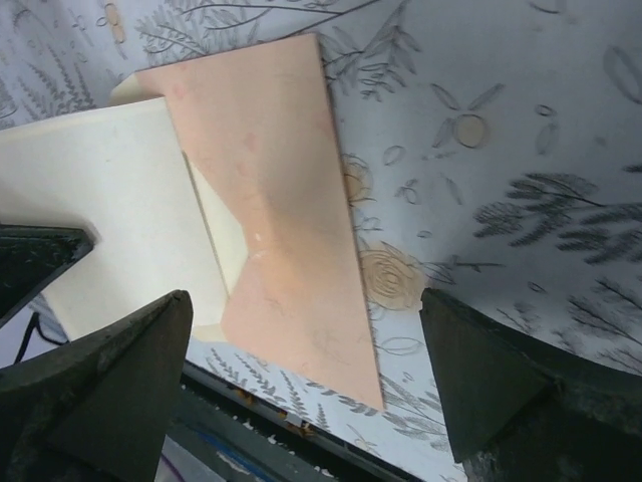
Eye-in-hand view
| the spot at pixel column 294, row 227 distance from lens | 179 mm |
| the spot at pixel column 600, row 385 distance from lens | 69 mm |
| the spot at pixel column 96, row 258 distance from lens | 226 mm |
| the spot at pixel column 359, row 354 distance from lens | 192 mm |
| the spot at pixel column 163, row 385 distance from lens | 119 mm |
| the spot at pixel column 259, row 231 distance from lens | 195 mm |
